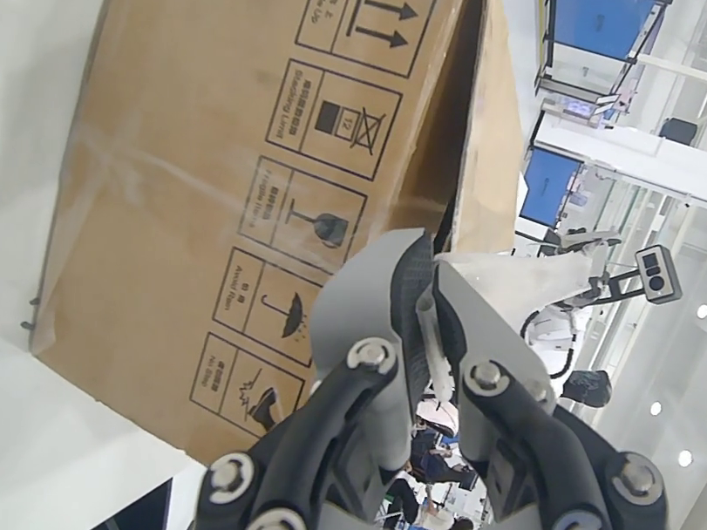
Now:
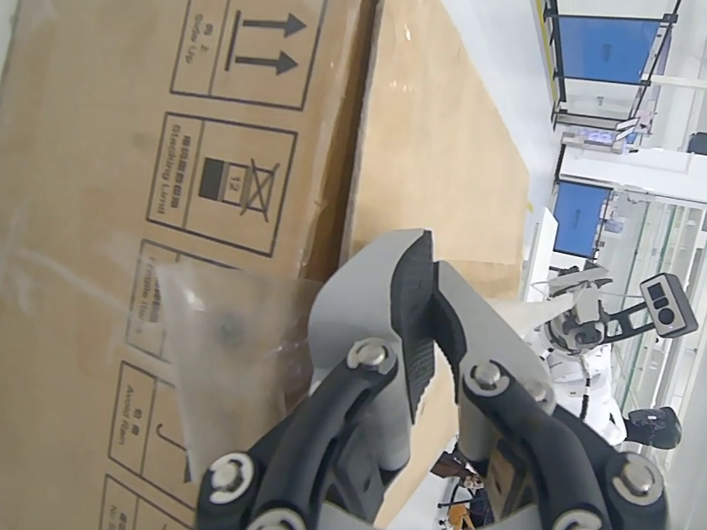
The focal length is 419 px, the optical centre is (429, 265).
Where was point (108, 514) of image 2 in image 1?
[206, 363]
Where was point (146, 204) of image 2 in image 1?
[266, 128]
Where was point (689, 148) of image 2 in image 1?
[661, 132]
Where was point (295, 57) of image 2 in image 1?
[406, 37]
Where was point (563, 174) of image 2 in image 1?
[538, 141]
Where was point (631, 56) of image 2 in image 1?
[622, 30]
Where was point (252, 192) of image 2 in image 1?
[361, 132]
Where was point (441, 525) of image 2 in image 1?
hidden
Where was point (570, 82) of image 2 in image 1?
[559, 47]
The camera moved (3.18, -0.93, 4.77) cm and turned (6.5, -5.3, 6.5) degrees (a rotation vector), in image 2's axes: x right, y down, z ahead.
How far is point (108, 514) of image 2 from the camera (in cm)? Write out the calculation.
Same point in image 1: (206, 363)
Lens distortion: too large to triangulate
Depth ~ 12.8 cm
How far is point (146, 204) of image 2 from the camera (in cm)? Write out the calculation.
Same point in image 1: (266, 128)
Lens distortion: too large to triangulate
Depth ~ 12.2 cm
